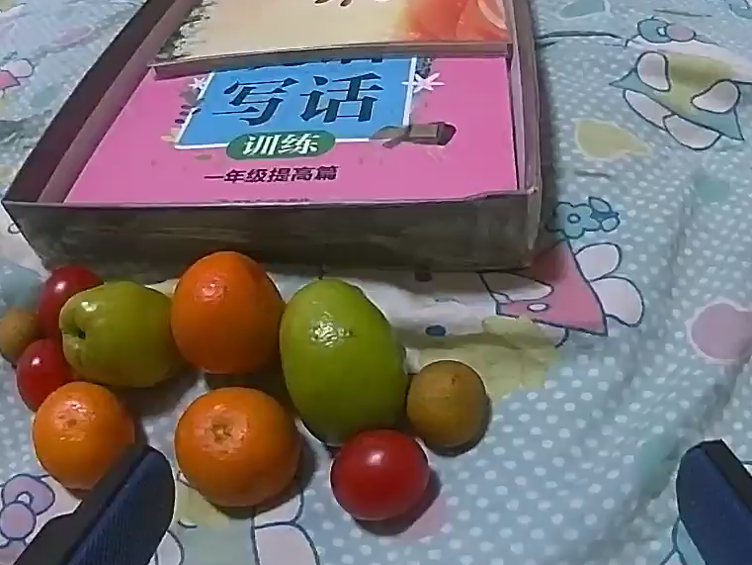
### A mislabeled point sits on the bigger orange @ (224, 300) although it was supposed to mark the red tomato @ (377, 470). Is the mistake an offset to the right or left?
Left

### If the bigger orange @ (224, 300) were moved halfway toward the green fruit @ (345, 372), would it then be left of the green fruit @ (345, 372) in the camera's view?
Yes

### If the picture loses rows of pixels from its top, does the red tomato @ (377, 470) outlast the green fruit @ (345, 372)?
Yes

